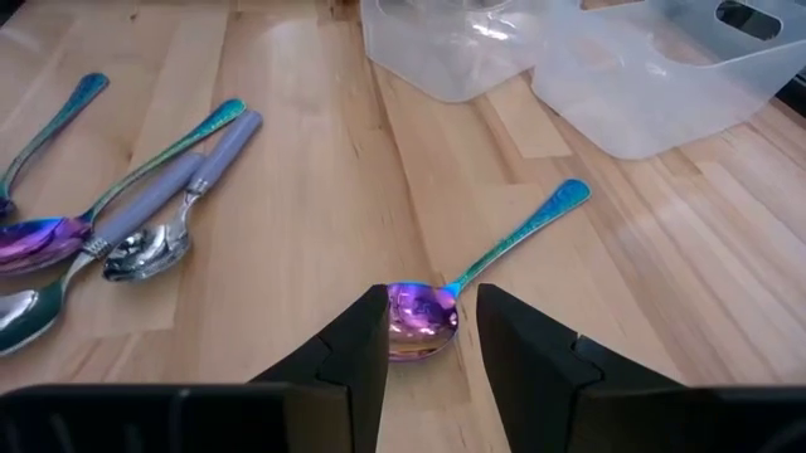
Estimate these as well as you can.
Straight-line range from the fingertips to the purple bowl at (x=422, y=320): 89 mm.
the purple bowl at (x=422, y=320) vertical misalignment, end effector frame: Down 53 mm.
